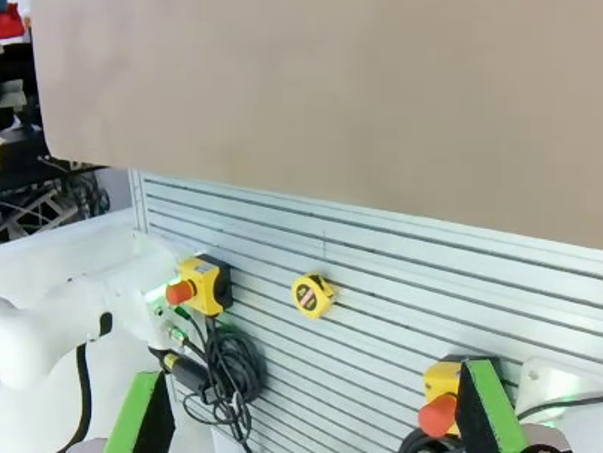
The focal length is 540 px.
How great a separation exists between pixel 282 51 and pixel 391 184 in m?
0.17

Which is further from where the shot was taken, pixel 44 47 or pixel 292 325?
pixel 44 47

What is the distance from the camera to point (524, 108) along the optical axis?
1.152 ft

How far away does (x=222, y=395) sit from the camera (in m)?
0.96

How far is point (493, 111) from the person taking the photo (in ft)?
1.21

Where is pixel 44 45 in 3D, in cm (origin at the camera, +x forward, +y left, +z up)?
(88.9, 47.6, 33.4)

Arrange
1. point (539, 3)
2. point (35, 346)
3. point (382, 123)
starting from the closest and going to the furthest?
point (539, 3), point (382, 123), point (35, 346)

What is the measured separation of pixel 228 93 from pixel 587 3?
377 millimetres

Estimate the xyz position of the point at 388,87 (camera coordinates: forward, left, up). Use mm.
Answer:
(426, -70, 113)

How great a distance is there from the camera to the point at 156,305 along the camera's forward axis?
37.06 inches

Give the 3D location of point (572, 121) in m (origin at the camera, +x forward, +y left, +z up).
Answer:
(0.329, -0.181, 0.070)

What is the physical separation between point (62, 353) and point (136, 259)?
0.767ft

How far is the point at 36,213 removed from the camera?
3.43 m

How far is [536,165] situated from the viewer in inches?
14.04

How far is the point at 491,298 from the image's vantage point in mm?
564

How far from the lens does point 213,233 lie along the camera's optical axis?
35.66 inches

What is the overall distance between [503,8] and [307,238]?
1.513ft

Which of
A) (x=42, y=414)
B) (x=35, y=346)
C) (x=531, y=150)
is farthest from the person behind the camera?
(x=42, y=414)

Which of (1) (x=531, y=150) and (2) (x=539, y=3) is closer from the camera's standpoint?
(2) (x=539, y=3)

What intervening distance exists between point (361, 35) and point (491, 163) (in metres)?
0.15

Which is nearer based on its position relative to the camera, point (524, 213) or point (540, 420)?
point (524, 213)

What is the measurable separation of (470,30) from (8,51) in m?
1.78

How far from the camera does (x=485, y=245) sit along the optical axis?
1.819 ft
